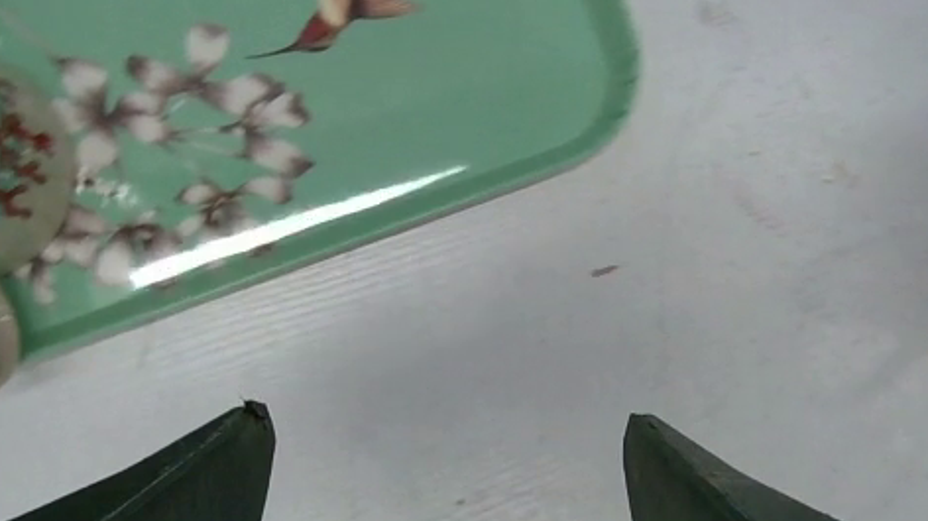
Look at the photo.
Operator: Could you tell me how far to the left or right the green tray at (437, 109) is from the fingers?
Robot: 1.2 centimetres to the left.
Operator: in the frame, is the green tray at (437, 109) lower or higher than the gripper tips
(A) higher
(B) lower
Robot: (A)
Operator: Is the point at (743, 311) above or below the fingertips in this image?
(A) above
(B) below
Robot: (A)
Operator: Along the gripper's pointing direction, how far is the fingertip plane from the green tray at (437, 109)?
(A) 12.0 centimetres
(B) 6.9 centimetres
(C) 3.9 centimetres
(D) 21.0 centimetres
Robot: (D)
